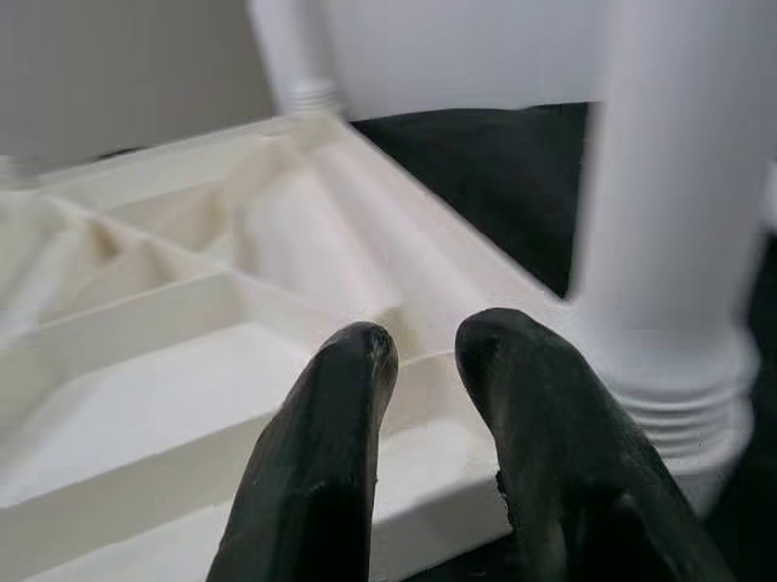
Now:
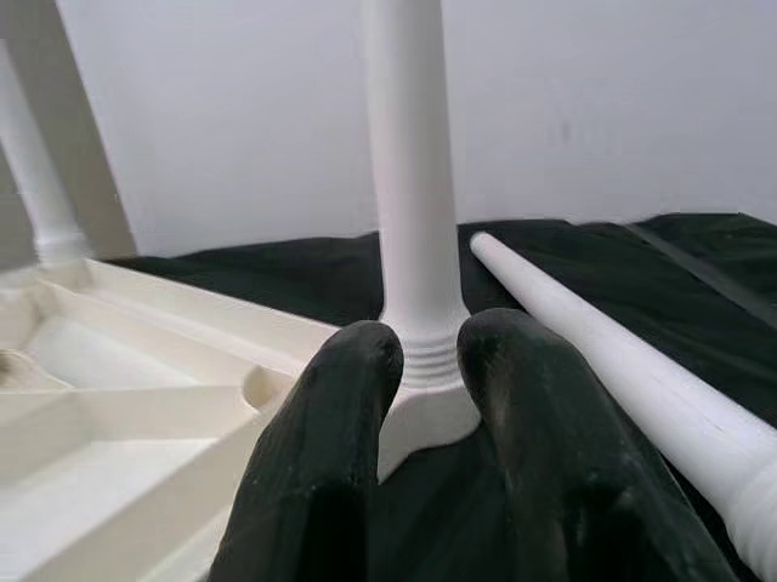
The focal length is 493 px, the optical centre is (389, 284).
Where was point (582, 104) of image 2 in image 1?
out of view
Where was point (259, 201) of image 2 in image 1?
[422, 72]
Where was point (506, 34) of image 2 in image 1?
out of view
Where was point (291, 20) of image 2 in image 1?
out of view
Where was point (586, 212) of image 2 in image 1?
out of view
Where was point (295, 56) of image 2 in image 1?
out of view
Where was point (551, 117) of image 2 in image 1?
out of view
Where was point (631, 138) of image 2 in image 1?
out of view
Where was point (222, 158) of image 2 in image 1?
[385, 19]
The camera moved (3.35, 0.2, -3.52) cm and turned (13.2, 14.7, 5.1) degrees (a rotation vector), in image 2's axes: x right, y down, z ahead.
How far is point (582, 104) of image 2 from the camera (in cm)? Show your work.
In image 1: out of view, so can't triangulate
Depth by eye ≈ 45.0 cm
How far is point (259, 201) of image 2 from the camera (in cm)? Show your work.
In image 1: (422, 72)
Lens distortion: small
With the camera's turn undone = (422, 72) rotated by (-13.2, -14.7, -5.1) degrees = (283, 198)
Disparity in x = 283 - 259 = 24 px
Pixels from centre = 283 - 389 = -106 px
Depth = (focal length * move right - pixels from centre * move ahead) / disparity = (493 * 3.35 - (-106) * (-3.52)) / 24 = (1651.55 - 373.12) / 24 = 1278.43 / 24 = 53.3 cm
